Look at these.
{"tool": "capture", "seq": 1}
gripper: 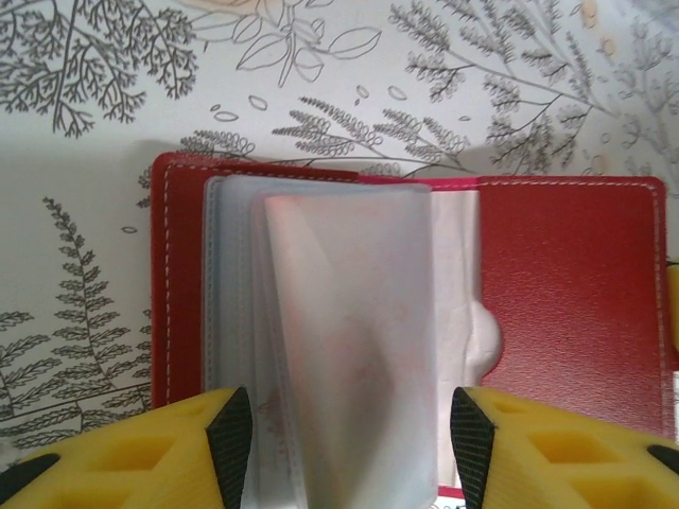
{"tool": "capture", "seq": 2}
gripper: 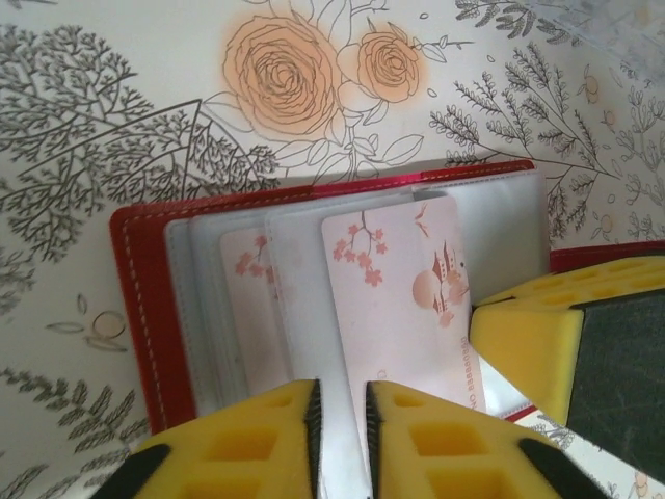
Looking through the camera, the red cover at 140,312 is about 0.10 m away.
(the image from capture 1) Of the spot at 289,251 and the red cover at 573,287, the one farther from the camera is the red cover at 573,287.
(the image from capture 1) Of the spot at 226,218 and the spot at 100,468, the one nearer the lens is the spot at 100,468.
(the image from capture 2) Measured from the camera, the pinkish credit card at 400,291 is 0.13 m away.
